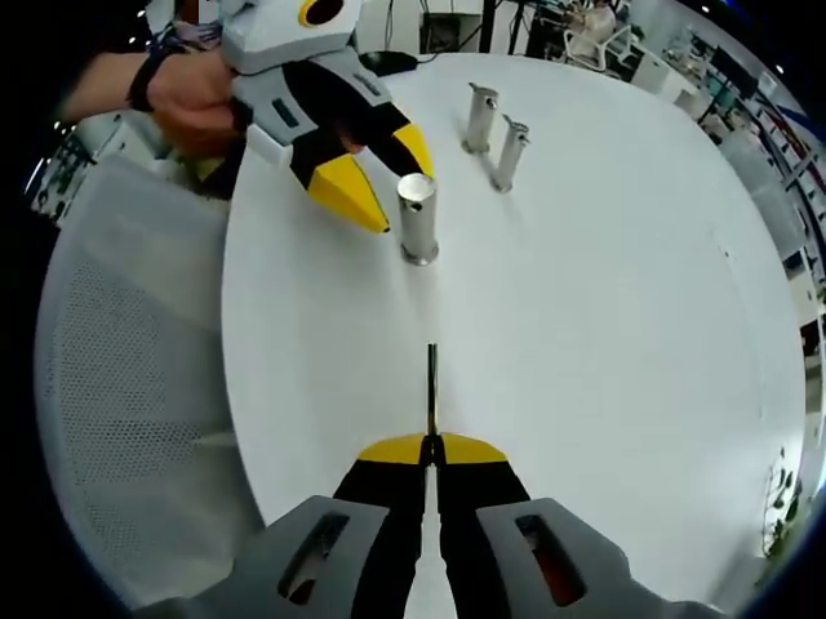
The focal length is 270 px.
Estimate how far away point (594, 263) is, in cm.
18.4
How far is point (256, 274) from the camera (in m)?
0.181
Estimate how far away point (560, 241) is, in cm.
18.9
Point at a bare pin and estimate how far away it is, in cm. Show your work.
Location: (416, 217)
Endpoints: (400, 220), (434, 219)
Apparent size = √((434 − 400)² + (220 − 219)²) = 34 px
Actual size ≈ 1.8 cm
Depth = focal length × actual size ÷ apparent size = 270 × 1.8 ÷ 34 = 14.3 cm
